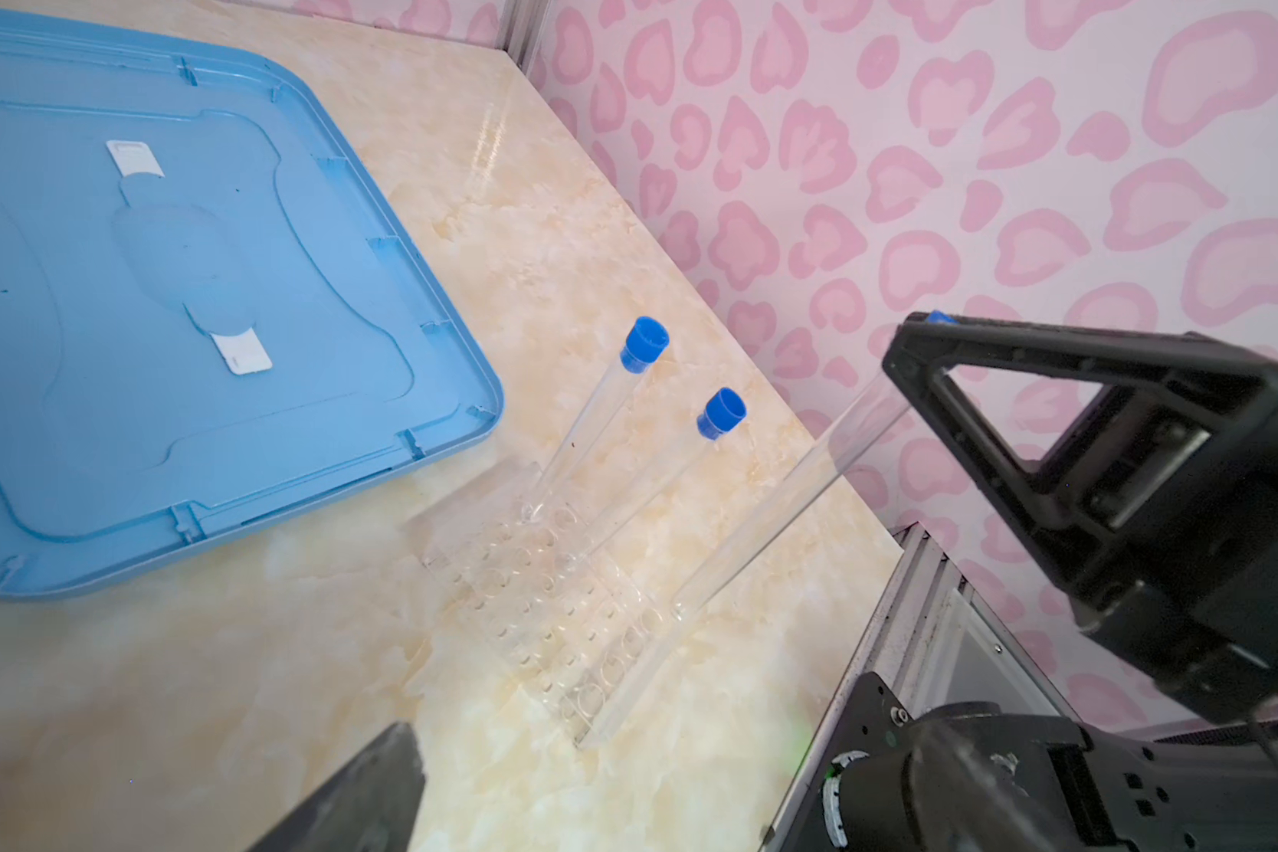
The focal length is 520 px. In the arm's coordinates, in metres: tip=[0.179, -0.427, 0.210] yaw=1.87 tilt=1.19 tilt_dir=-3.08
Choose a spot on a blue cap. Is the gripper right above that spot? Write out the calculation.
Blue cap: at (647, 339)
Spot straight below the gripper: (426, 835)
Error right in the image ~ 0.015 m
Error up in the image ~ 0.151 m
Image right, in the arm's axes = (cos(yaw), sin(yaw)) = (cos(1.87), sin(1.87)) = (-0.295, 0.956)
Image up, in the arm's axes = (-sin(yaw), cos(yaw)) = (-0.956, -0.295)
Move = error right * image right + error up * image up = 0.015 * (-0.295, 0.956) + 0.151 * (-0.956, -0.295) = (-0.149, -0.030) m
New position = tip + move = (0.179, -0.427) + (-0.149, -0.030) = (0.030, -0.457) m
Distance to move = sqrt((-0.149)**2 + (-0.030)**2) = 0.152 m
Lined up (within 0.02 m)? 0.152 >= 0.02, so no
